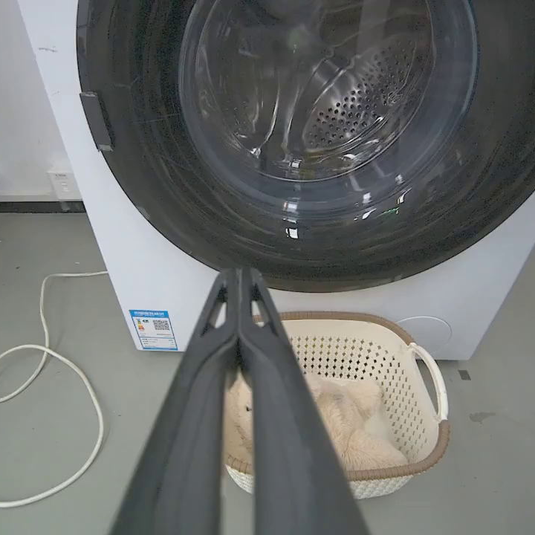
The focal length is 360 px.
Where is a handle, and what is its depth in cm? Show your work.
Location: (96, 120)
Endpoints: (87, 91), (108, 150)
Size in pixels = sqrt((108 - 87)^2 + (150 - 91)^2) = 63 px
Physical size ≈ 6.1 cm
Depth = focal length * physical size / size in pixels = 360 * 6.1 / 63 = 34.9 cm
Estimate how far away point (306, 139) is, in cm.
45.6
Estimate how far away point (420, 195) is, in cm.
41.7
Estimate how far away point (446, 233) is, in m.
0.422
